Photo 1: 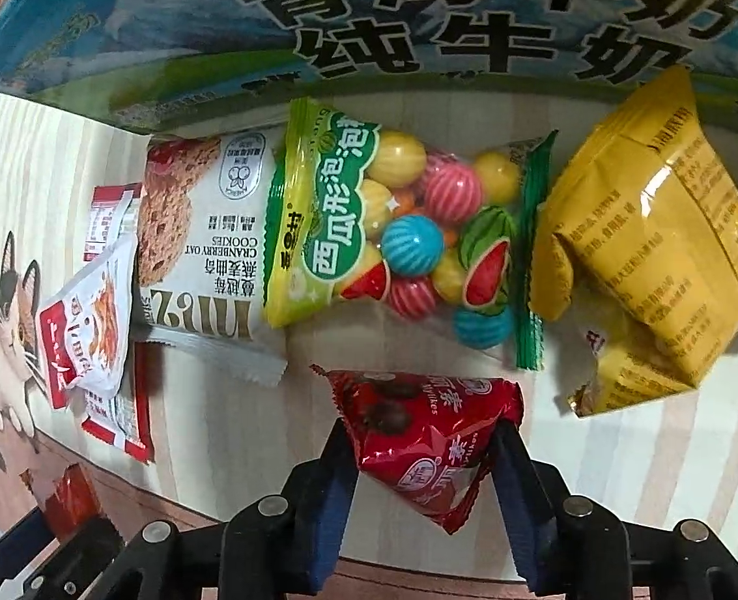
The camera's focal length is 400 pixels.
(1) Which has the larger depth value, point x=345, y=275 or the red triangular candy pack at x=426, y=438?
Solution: point x=345, y=275
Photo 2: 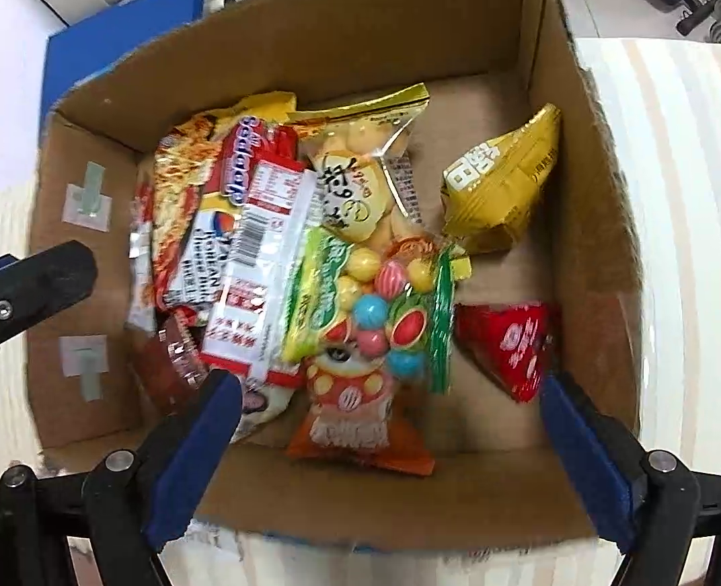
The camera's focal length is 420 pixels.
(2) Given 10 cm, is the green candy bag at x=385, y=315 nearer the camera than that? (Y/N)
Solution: N
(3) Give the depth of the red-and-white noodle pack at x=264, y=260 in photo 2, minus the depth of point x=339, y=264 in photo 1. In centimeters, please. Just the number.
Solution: 12.2
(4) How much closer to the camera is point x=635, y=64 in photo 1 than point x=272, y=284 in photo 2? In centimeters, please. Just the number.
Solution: 15.1
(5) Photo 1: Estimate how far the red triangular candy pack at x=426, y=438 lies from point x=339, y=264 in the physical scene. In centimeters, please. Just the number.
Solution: 5.3
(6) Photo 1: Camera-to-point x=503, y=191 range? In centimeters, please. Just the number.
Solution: 10.9
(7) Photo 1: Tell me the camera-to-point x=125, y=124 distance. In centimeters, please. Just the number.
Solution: 14.7
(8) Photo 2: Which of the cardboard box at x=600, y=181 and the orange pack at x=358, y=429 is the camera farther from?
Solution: orange pack
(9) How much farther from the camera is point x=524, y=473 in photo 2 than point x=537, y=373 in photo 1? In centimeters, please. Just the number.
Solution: 5.5
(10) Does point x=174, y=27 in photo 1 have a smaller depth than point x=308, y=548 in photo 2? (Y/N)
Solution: Y
